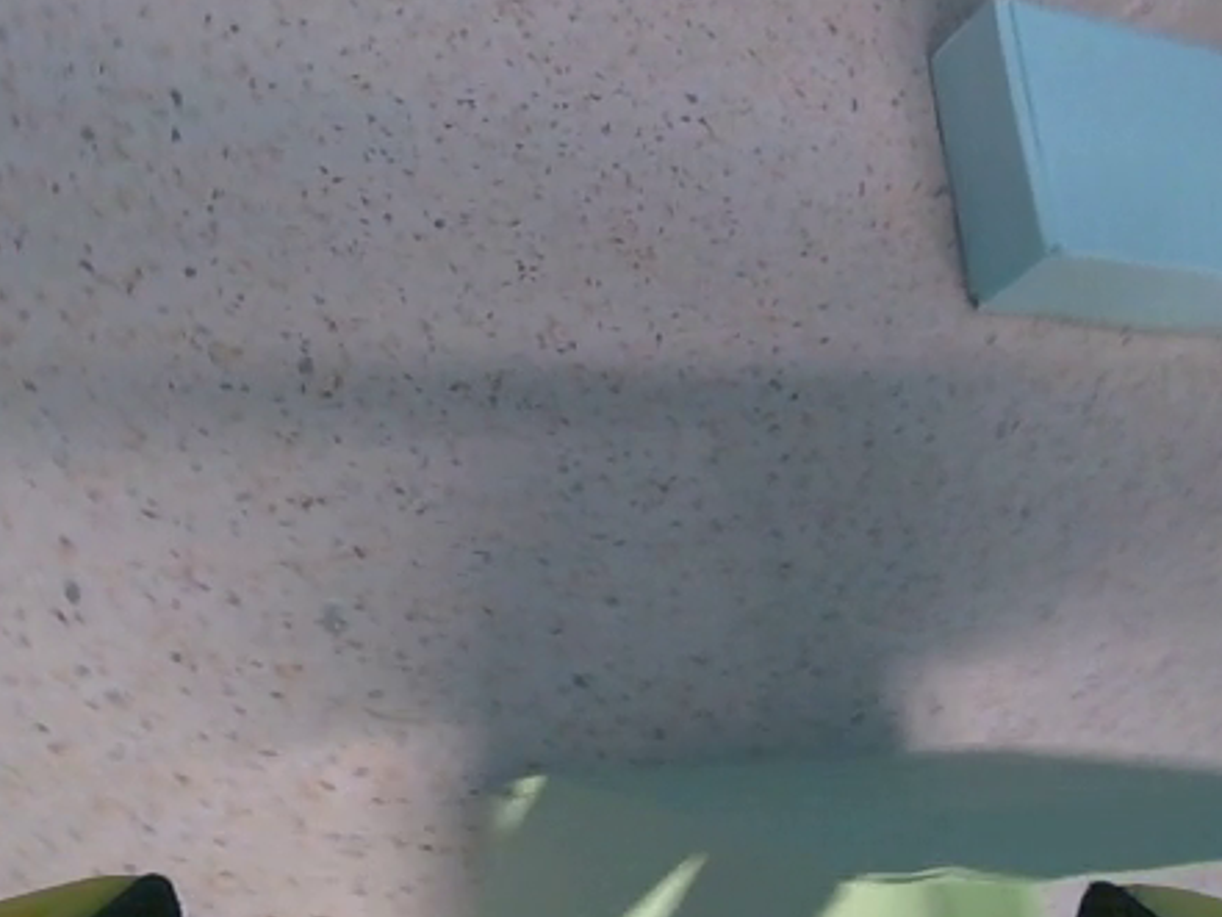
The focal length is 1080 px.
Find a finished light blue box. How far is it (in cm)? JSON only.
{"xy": [1120, 156], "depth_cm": 39.8}
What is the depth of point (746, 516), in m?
0.349
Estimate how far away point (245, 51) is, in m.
0.312
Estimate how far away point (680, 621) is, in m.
0.332
